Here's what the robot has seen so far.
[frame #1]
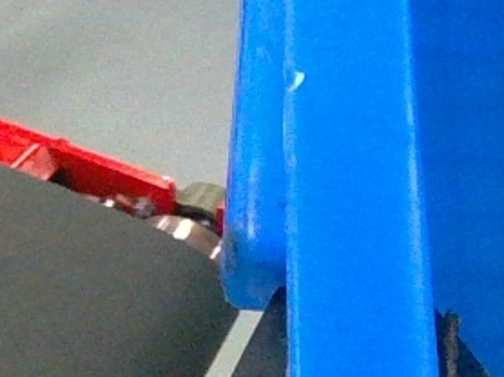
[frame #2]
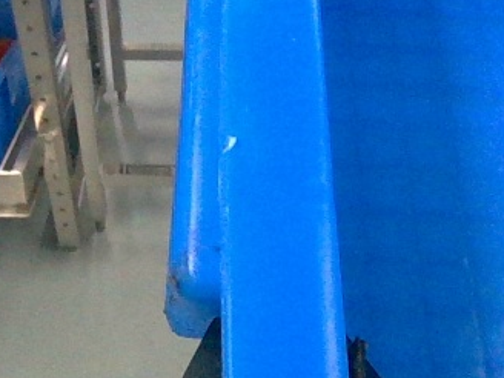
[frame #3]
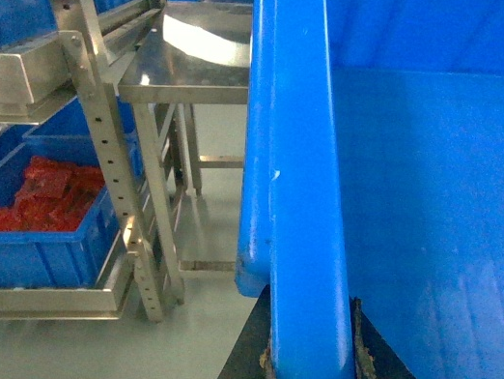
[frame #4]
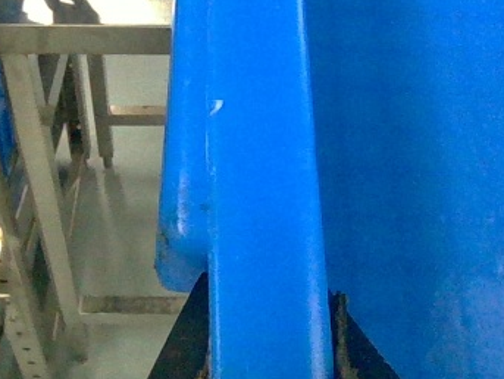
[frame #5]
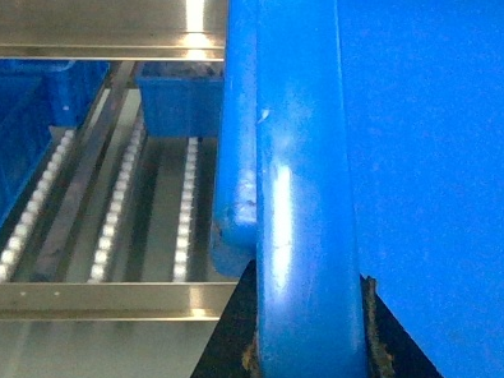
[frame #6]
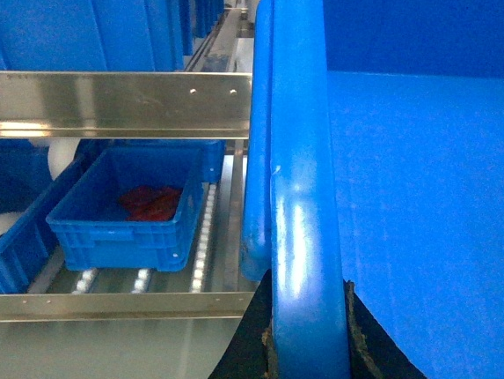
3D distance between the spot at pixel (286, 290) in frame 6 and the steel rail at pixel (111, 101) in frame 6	20 inches.
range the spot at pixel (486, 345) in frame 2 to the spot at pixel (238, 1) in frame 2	8 inches.
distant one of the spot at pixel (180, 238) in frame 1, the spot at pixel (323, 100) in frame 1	The spot at pixel (180, 238) in frame 1.
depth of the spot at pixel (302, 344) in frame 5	3 inches.
